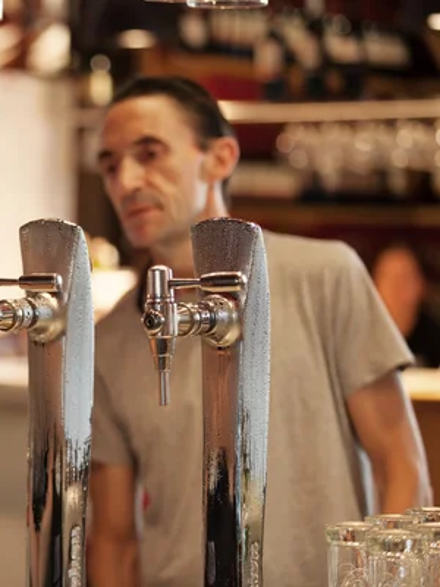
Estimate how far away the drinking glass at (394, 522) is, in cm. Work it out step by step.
Edges: (365, 521), (417, 521)
Actual size ≈ 4.5 cm
Size in the image = 417 − 365 = 52 px
Focal length ≈ 2100 px
Distance from the camera = focal length × actual size / size in the image = 2100 × 4.5 / 52 = 181.7 cm
